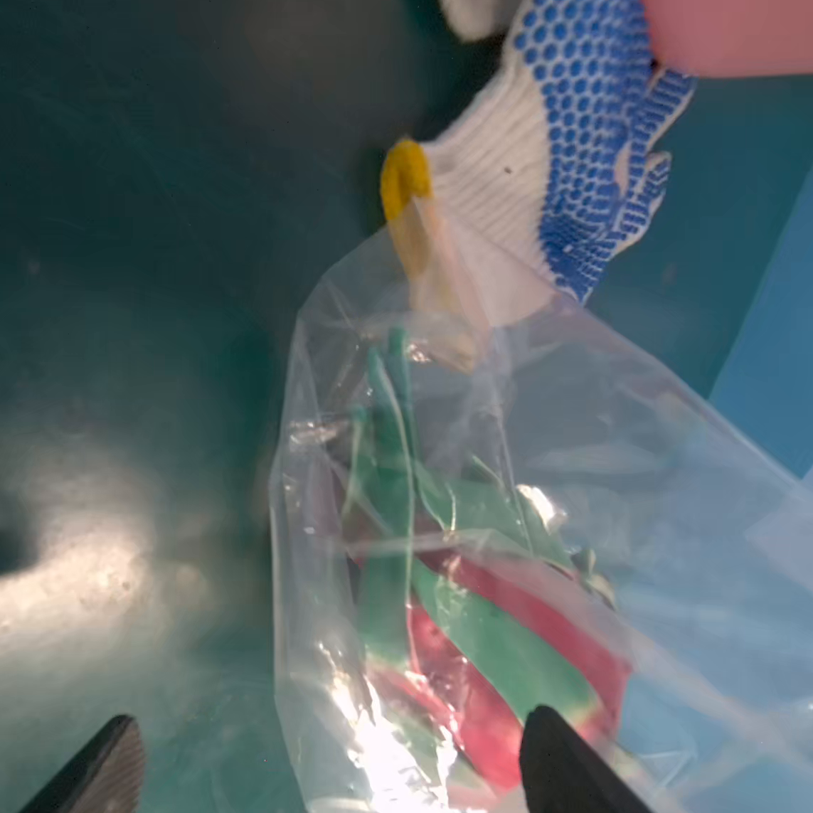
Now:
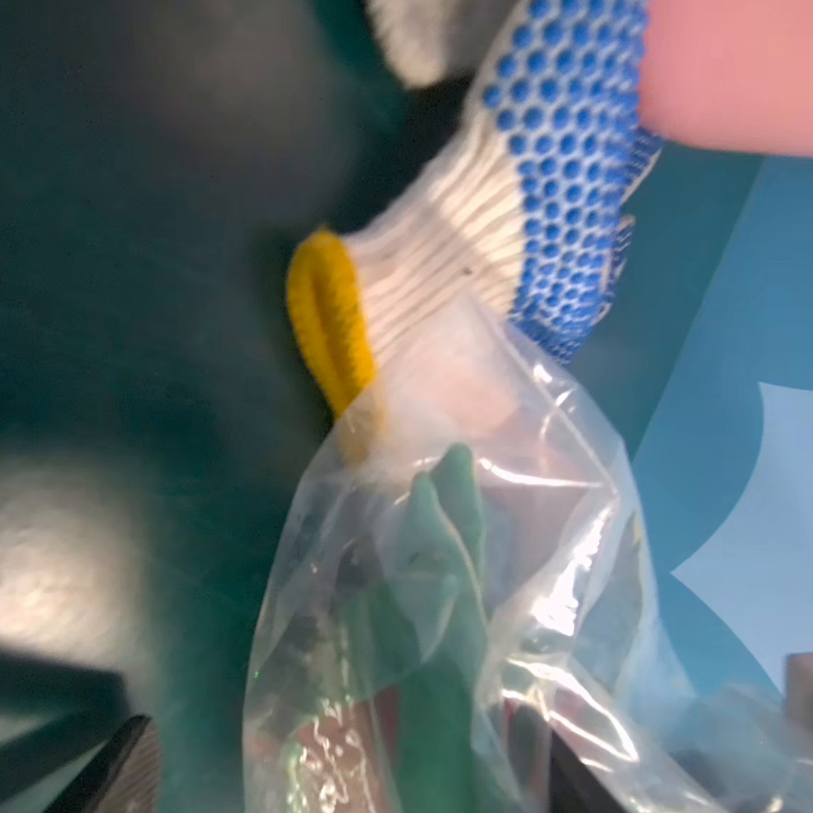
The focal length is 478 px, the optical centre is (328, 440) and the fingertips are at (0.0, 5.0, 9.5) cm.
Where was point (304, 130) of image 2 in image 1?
[396, 76]
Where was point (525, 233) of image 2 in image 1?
[550, 139]
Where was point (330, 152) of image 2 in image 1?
[410, 94]
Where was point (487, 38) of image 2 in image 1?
[516, 2]
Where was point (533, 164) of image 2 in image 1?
[552, 86]
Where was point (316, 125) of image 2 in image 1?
[403, 72]
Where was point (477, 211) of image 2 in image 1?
[514, 125]
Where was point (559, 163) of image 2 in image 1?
[571, 83]
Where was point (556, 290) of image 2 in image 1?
[577, 185]
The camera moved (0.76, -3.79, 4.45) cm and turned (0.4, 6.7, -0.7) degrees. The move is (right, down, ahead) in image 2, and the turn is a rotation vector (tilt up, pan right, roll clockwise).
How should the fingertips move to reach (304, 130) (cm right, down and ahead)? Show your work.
In image 1: (396, 76)
Lens distortion: small, but non-square pixels can throw off triangulation
Estimated depth: about 7.7 cm
Right of the camera: about -0.4 cm
Down from the camera: about -4.7 cm
From the fingertips = (right, down, depth) - fingertips = (-0.4, -4.7, 7.7) - (0.0, 5.0, 9.5) = (-0.4, -9.7, -1.8) cm
Is that point where the fingertips would close? no
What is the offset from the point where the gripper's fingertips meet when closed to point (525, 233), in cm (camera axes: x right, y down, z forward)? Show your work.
In image 1: (550, 139)
Lens distortion: small, but non-square pixels can throw off triangulation
Estimated depth: about 9.5 cm
Right of the camera: about 3.9 cm
Down from the camera: about -3.9 cm
From the fingertips = (right, down, depth) - fingertips = (3.9, -3.9, 9.5) - (0.0, 5.0, 9.5) = (3.9, -8.9, 0.0) cm
Is that point where the fingertips would close? no
